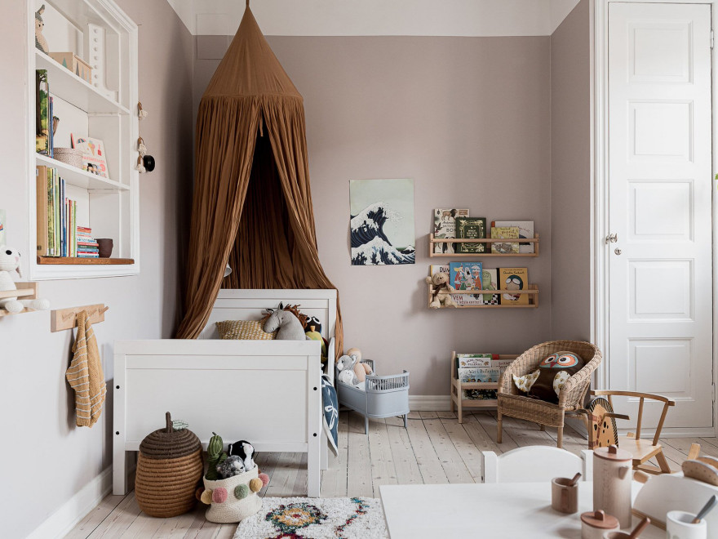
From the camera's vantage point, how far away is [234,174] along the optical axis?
10.7 ft

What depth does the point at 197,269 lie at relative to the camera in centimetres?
330

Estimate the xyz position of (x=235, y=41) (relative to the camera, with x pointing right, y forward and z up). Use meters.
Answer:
(-0.80, 3.37, 1.48)

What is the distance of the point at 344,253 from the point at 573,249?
159 centimetres

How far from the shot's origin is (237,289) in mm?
3596

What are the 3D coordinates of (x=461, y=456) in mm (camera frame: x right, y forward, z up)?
(588, 3027, -1073)

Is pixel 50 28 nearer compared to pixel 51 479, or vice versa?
pixel 51 479

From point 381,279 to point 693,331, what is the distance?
2.04 meters

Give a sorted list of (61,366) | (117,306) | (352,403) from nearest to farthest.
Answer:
1. (61,366)
2. (117,306)
3. (352,403)

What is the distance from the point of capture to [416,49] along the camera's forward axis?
12.8 ft

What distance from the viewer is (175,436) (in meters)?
2.26

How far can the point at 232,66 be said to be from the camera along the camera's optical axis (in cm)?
333

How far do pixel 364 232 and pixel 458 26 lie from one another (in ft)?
5.51

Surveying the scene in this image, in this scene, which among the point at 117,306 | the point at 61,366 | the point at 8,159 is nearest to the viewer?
the point at 8,159

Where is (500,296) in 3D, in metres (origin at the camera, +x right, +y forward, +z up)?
(1.05, 3.92, -0.20)

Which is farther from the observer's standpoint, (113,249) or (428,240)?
(428,240)

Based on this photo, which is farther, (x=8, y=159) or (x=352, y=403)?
(x=352, y=403)

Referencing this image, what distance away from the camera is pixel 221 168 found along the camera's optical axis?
10.9 feet

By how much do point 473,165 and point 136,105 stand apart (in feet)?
7.75

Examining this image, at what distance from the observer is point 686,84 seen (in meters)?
3.34

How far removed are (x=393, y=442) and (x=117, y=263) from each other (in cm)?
193

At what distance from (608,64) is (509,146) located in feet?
2.78

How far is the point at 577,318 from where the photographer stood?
353 cm
